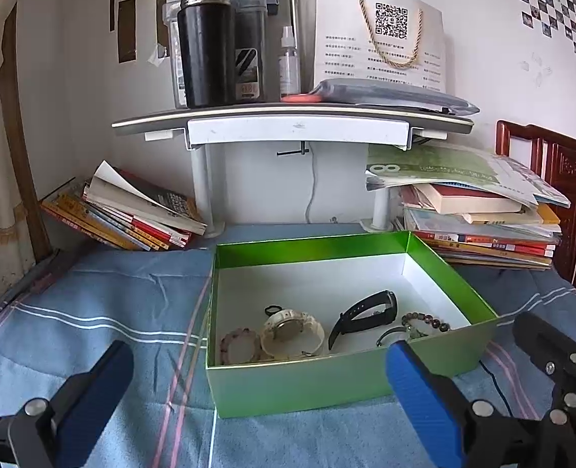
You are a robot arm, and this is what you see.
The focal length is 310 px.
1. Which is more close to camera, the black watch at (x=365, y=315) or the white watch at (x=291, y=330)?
The white watch
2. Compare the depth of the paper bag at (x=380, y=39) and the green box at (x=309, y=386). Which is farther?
The paper bag
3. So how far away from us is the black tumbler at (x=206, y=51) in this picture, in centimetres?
33.1 centimetres
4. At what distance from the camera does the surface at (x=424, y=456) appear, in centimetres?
19.6 centimetres
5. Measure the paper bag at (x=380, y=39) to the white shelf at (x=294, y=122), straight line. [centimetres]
26.5 centimetres
